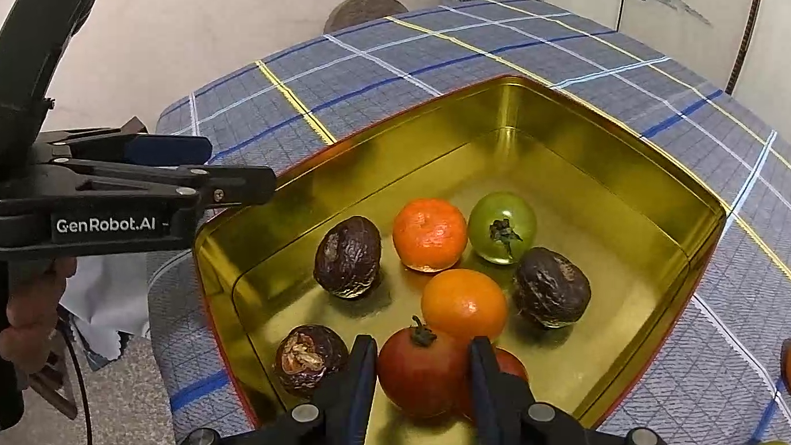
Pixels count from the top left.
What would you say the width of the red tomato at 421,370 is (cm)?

2.7 centimetres.

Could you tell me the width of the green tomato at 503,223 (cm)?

3.4 centimetres.

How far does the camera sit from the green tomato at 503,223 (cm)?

16.0 centimetres.

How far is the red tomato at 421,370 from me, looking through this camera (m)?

0.099 metres.

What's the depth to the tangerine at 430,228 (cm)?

16.7 centimetres.

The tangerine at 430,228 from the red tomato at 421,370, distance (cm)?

8.3 centimetres.

